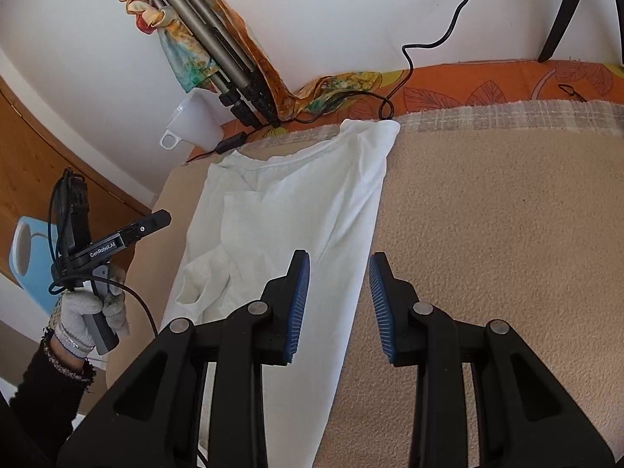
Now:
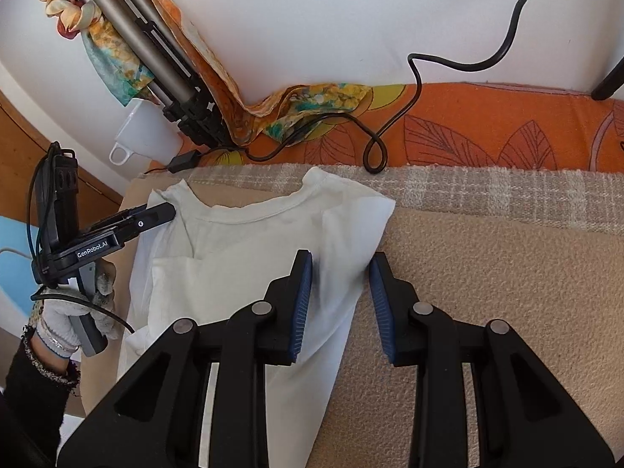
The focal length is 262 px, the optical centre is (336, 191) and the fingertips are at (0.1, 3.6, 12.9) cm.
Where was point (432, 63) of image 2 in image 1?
[417, 49]
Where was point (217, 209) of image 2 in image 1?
[273, 159]
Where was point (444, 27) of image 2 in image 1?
[422, 26]
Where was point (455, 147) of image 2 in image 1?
[438, 101]
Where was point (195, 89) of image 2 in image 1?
[252, 78]
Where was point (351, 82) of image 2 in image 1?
[366, 70]
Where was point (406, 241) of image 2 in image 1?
[408, 148]
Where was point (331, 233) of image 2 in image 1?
[363, 144]
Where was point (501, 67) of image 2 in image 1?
[467, 50]
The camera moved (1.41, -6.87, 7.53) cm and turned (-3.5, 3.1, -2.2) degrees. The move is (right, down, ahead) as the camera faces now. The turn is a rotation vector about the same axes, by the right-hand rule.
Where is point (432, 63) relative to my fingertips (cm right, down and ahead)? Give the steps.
Match in image 1: (417, 49)
Lens distortion: too large to triangulate
Estimated depth ≈ 16.6 cm
Right of the camera ≈ 7.1 cm
Down from the camera ≈ -9.4 cm
Offset = (right, down, depth) − fingertips = (7.1, -9.4, 16.6) − (0.1, 3.6, 12.9) = (7.0, -13.0, 3.7) cm
Would the fingertips close on that exact spot? no
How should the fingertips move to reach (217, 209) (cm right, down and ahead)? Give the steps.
Match in image 1: (273, 159)
Lens distortion: small
With the camera's turn undone = (273, 159) rotated by (3.5, -3.1, 2.2) degrees = (259, 139)
Shift in y = 139 − 209 = -70 px
Pixels from centre = 139 − 191 = -52 px
Depth = (focal length × move down − pixels from centre × move ahead) ÷ shift = (262 × (-6.87) − (-52) × 7.53) ÷ (-70) = (-1799.94 − (-391.56)) ÷ (-70) = -1408.38 ÷ (-70) = 20.1 cm
Right of the camera ≈ -9.8 cm
Down from the camera ≈ 1.5 cm
Offset = (right, down, depth) − fingertips = (-9.8, 1.5, 20.1) − (0.1, 3.6, 12.9) = (-9.9, -2.1, 7.2) cm
Would the fingertips close on that exact spot? no
